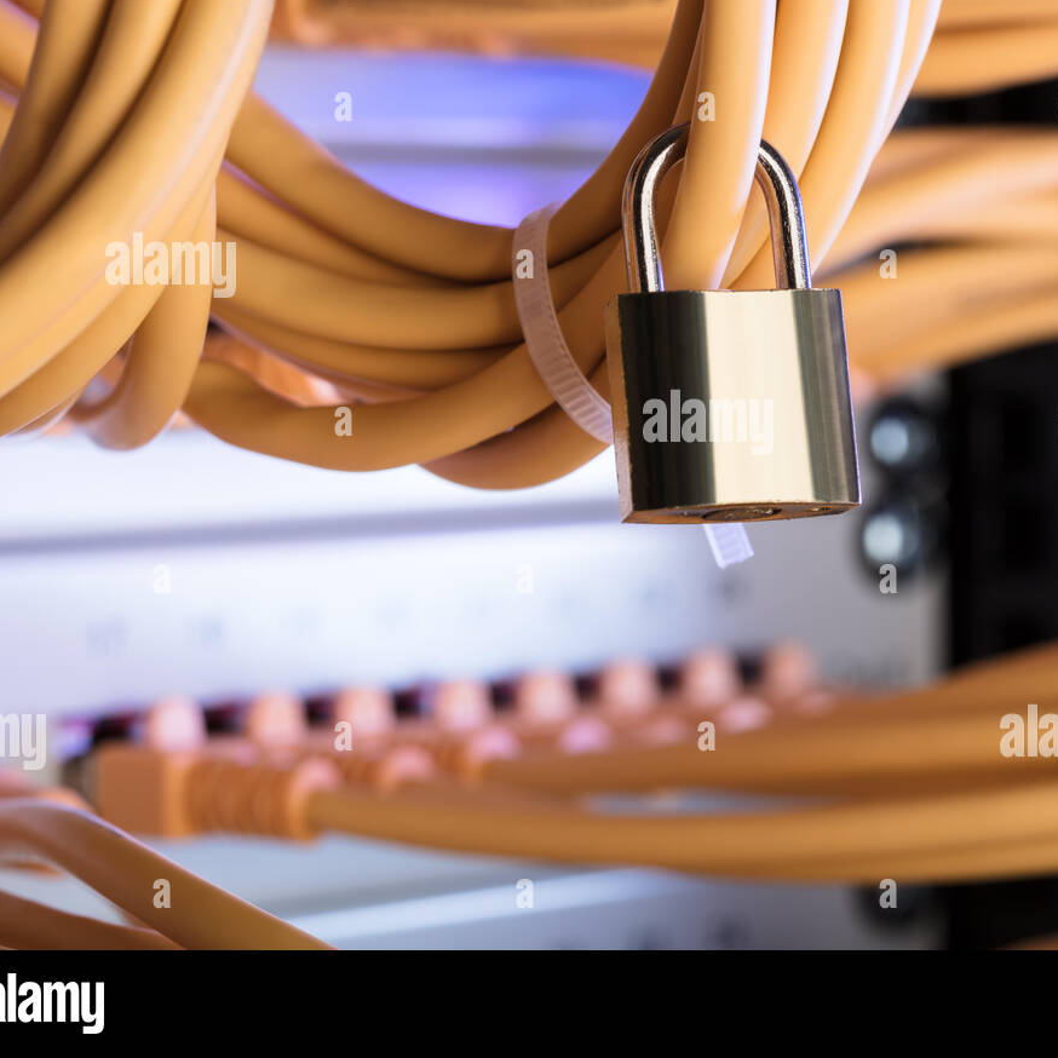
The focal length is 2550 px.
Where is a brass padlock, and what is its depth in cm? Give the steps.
Position in the image: (728, 375)
Edges: (683, 126), (753, 517)
Apparent size = sqrt((753 - 683)**2 + (517 - 126)**2) = 397 px
Actual size ~ 3.2 cm
Depth = focal length * actual size / apparent size = 2550 * 3.2 / 397 = 20.6 cm
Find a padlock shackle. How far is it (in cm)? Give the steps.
Position in the image: (649, 224)
Edges: (622, 200), (804, 225)
Apparent size = sqrt((804 - 622)**2 + (225 - 200)**2) = 184 px
Actual size ~ 1.5 cm
Depth = focal length * actual size / apparent size = 2550 * 1.5 / 184 = 20.8 cm
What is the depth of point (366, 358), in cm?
25.1
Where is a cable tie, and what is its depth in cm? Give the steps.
Position in the image: (571, 373)
Edges: (512, 237), (719, 565)
Apparent size = sqrt((719 - 512)**2 + (565 - 237)**2) = 388 px
Actual size ~ 3.6 cm
Depth = focal length * actual size / apparent size = 2550 * 3.6 / 388 = 23.7 cm
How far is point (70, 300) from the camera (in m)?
0.214
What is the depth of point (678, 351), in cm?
20.5
